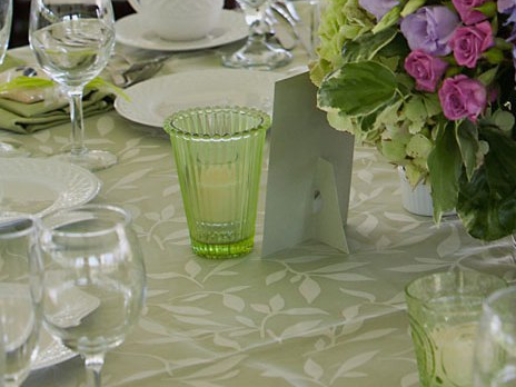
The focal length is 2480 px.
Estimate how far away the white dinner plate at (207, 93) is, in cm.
182.3
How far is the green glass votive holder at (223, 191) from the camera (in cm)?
153.4
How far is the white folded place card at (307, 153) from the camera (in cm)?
154.8
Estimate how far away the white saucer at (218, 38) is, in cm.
196.0
